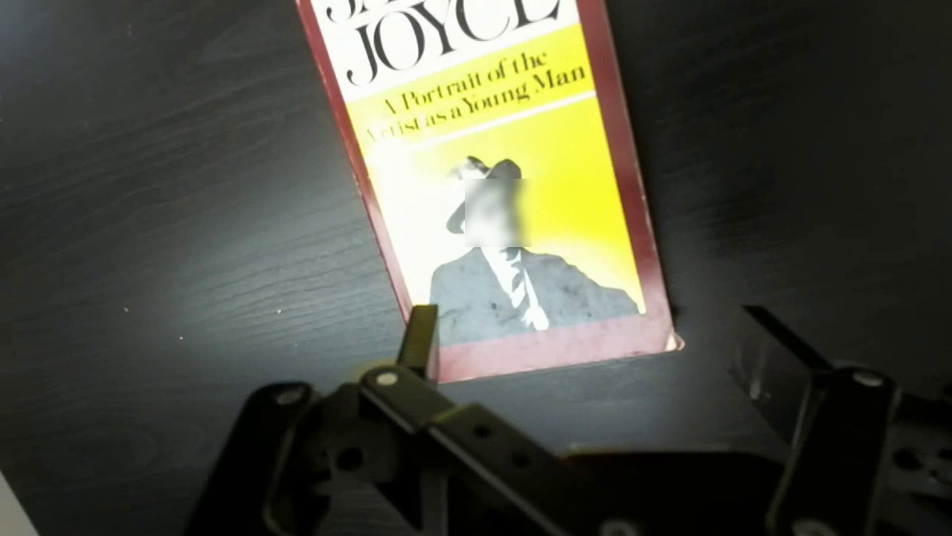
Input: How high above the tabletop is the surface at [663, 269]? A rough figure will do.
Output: 0in.
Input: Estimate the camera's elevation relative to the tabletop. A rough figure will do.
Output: 8in.
